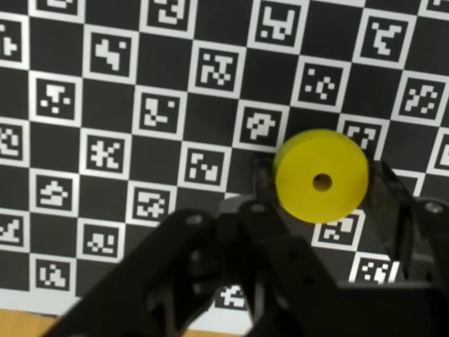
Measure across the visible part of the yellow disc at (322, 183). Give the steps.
Real size: about 3.6 cm
Edge pixels: (317, 130), (327, 222)
Apparent size = sqrt((327 - 317)^2 + (222 - 130)^2) = 93 px
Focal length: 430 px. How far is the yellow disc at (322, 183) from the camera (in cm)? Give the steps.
Distance from the camera = focal length * real size / apparent size = 430 * 3.6 / 93 = 16.6 cm
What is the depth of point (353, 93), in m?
0.164
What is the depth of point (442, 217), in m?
0.122
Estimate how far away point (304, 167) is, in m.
0.158
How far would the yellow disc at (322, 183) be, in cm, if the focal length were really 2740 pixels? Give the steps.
Distance from the camera = focal length * real size / apparent size = 2740 * 3.6 / 93 = 106.1 cm
